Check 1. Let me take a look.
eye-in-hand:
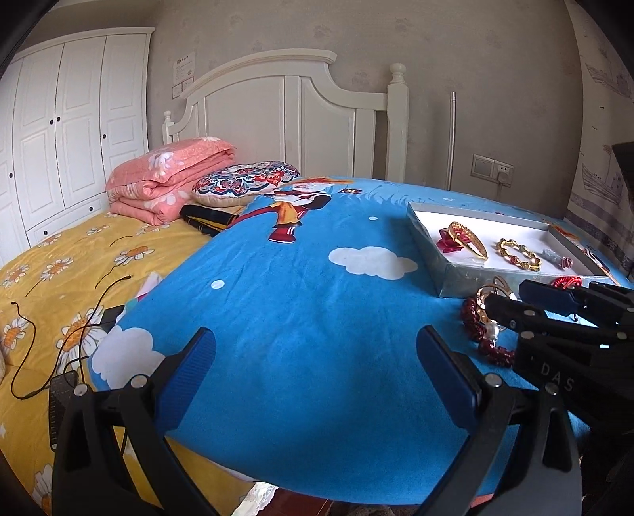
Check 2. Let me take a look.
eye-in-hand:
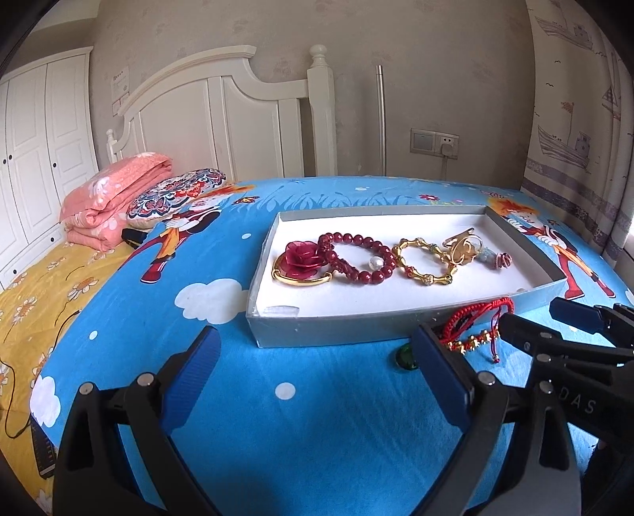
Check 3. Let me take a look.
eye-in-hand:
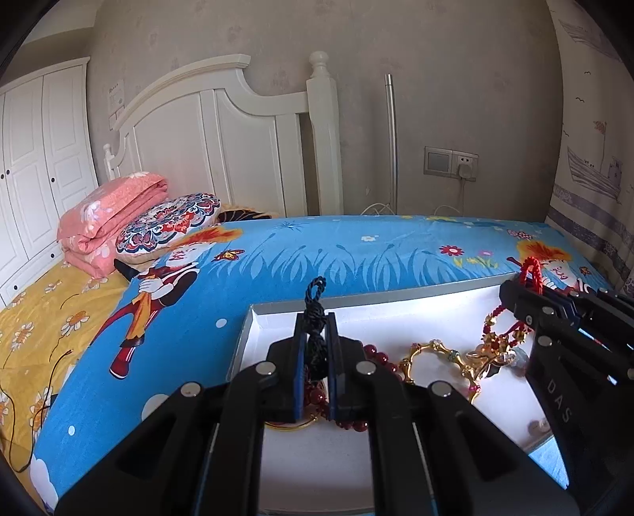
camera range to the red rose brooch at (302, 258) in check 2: 219 millimeters.
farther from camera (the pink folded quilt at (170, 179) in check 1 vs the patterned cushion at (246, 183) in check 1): The pink folded quilt.
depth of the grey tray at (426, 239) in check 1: 222 millimeters.
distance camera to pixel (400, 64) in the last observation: 517 millimeters.
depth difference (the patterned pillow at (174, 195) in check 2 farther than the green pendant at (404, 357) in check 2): 468 millimeters.
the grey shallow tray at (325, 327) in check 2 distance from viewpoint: 150 millimeters.
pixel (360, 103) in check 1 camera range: 781 millimeters.
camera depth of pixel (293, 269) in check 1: 229 millimeters.
